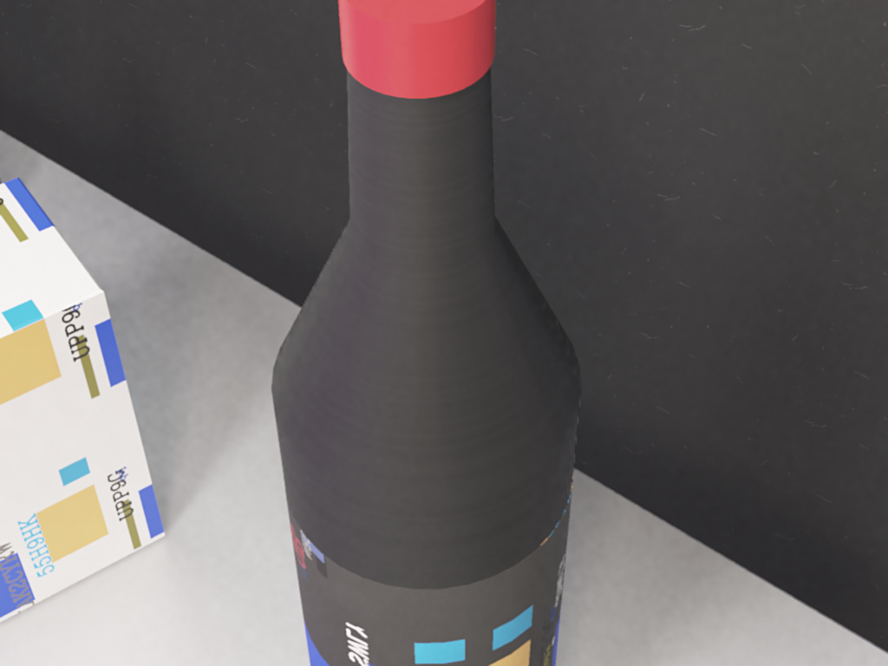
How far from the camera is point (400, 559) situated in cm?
35.6

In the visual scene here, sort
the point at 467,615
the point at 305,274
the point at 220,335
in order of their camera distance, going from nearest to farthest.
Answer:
the point at 467,615 → the point at 220,335 → the point at 305,274

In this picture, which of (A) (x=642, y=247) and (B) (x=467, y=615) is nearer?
(B) (x=467, y=615)

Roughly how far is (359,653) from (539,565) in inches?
2.22

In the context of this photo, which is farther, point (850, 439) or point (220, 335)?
point (850, 439)

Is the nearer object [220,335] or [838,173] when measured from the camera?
[838,173]

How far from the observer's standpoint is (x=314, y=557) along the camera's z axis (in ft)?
1.241

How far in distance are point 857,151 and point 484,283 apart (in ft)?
0.967

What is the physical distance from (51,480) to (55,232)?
8.6cm

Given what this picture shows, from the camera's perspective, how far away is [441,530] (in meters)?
0.347

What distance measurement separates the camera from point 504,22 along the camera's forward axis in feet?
2.131

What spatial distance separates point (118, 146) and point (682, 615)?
1.788 feet

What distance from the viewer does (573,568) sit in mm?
547

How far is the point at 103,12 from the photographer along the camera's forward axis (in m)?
0.853

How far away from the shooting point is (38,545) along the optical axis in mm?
518

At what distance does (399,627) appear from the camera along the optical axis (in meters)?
0.379

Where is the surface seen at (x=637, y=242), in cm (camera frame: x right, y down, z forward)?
(8.9, -4.2, 68.0)

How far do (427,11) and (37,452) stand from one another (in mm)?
271

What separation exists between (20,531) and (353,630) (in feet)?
0.556

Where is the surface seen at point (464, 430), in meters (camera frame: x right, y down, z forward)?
(0.005, 0.022, 0.332)

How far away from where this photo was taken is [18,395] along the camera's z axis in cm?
46.7

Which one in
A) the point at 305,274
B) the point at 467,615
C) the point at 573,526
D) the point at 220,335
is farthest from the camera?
the point at 305,274

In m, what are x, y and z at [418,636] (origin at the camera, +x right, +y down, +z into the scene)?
(-0.007, 0.078, 0.381)
